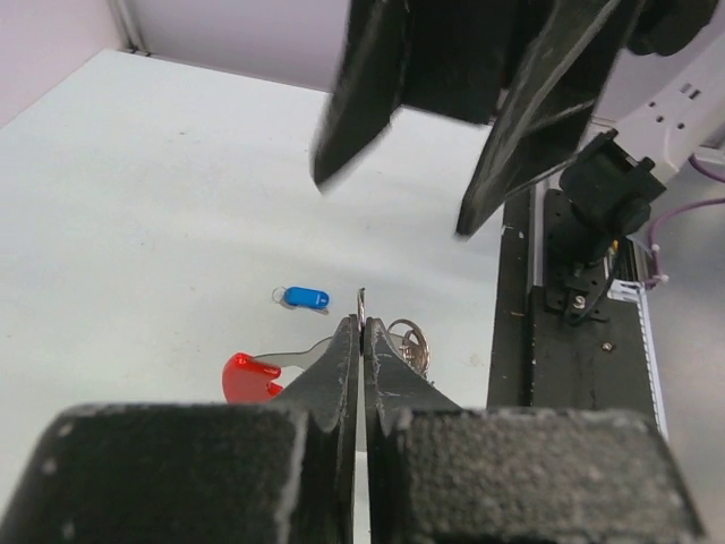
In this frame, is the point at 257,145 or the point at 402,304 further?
the point at 257,145

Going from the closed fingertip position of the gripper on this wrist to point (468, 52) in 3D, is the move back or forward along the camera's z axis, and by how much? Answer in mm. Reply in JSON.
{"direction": "forward", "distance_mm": 22}

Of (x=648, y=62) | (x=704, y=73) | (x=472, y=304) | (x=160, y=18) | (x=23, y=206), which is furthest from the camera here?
(x=160, y=18)

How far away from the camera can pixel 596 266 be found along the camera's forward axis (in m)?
0.516

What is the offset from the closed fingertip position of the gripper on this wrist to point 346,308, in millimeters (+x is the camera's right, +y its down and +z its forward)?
(-20, 18, 327)

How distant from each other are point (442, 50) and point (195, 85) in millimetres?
649

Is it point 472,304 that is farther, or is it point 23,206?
point 23,206

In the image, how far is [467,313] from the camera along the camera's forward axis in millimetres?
483

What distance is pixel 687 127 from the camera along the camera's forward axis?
38.4 centimetres

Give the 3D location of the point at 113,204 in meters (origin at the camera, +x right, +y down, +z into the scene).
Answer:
(-0.313, -0.088, 0.545)

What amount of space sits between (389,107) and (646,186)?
0.340 metres

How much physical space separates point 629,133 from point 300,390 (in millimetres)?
444

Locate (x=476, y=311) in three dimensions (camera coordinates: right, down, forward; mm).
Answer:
(121, 39, 486)

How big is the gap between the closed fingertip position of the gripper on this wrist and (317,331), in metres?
0.315

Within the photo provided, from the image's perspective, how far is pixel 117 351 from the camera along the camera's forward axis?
0.430 meters

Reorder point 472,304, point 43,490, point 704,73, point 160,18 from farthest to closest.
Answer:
point 160,18 → point 472,304 → point 704,73 → point 43,490

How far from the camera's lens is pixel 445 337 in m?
0.464

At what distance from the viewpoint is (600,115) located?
28.36 inches

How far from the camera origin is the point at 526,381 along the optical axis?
44.5 cm

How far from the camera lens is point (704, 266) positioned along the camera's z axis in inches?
21.38

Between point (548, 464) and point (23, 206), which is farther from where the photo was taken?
point (23, 206)

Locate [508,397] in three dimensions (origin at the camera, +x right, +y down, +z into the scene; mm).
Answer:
(140, 120, 436)

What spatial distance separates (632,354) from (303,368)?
341mm

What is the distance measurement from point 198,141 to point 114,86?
0.201 metres

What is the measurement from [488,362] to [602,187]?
0.669ft

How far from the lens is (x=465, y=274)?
51.5 cm

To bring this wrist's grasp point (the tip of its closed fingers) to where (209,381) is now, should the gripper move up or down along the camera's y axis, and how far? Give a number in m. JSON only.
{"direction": "down", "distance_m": 0.083}
